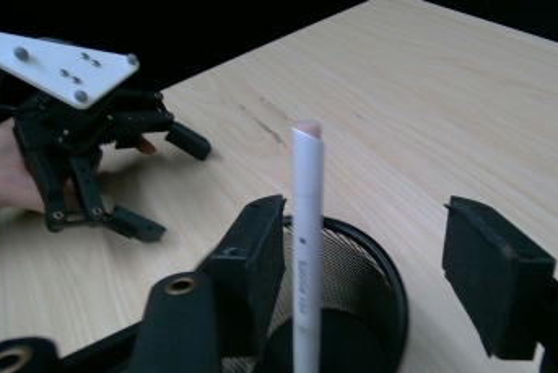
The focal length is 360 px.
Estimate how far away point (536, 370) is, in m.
0.193
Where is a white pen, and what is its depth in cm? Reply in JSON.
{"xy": [308, 144], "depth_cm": 13.2}
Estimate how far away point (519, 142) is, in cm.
31.4
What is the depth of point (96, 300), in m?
0.257
